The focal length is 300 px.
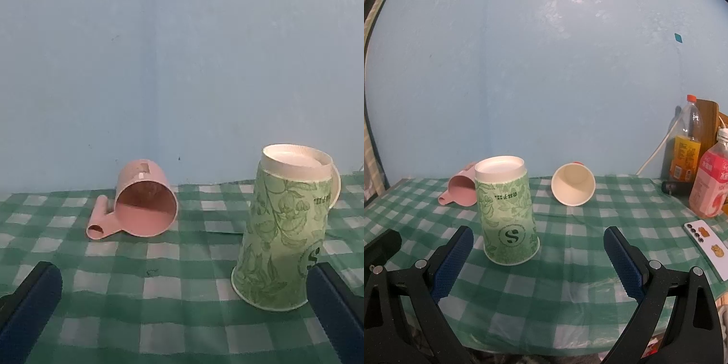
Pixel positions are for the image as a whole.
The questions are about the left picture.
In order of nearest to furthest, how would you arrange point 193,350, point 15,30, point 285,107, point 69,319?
1. point 193,350
2. point 69,319
3. point 15,30
4. point 285,107

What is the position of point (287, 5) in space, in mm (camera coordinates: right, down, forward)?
(175, -291, 403)

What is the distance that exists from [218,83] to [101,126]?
0.639 feet

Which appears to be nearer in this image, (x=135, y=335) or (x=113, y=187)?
(x=135, y=335)

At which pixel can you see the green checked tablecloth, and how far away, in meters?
(166, 300), 0.255 meters

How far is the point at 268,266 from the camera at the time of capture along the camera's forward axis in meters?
0.23

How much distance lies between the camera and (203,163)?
19.32 inches

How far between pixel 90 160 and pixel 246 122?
0.26m

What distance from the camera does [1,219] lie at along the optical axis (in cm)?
37.1

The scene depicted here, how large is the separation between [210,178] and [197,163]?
0.04 metres

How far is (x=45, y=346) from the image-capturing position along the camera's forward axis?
0.19 m

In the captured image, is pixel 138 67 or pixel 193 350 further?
pixel 138 67

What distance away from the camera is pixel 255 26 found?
0.41 m

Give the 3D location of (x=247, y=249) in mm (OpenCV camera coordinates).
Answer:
(56, 58, 248)

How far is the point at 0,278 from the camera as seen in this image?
0.854ft

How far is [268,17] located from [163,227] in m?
0.36

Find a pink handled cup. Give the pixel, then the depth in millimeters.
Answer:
(144, 199), 429 millimeters

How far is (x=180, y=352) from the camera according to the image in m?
0.20

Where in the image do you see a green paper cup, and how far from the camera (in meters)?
(285, 233), 0.216 meters

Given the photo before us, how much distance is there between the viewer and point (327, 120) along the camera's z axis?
0.49 metres
